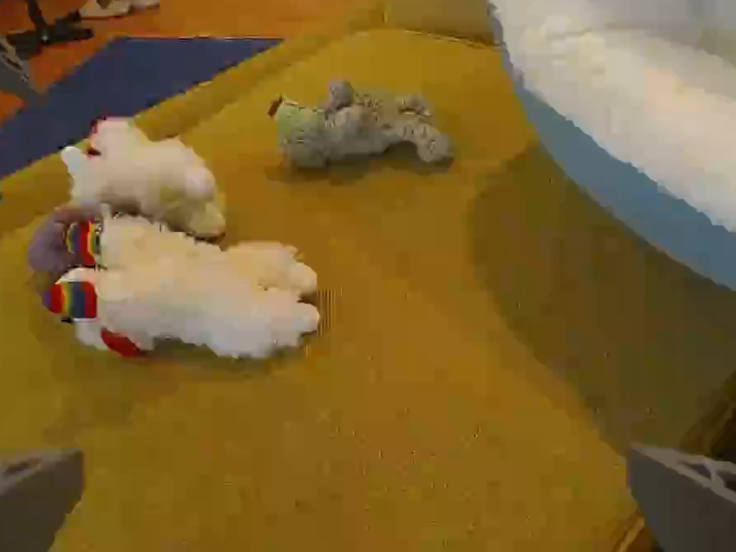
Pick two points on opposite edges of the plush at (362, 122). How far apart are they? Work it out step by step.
Actual span ≈ 12.0 cm
Opposite edges: (277, 127), (431, 119)
Span in the image = √((431 − 277)² + (127 − 119)²) = 154 px
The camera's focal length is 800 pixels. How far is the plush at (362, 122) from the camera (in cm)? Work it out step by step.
Depth = focal length × actual span / span in the image = 800 × 12.0 / 154 = 62.3 cm
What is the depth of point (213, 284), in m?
0.475
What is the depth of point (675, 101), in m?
0.384
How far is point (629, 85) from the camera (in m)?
0.398
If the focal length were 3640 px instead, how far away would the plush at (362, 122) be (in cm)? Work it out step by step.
Depth = focal length × actual span / span in the image = 3640 × 12.0 / 154 = 283.6 cm
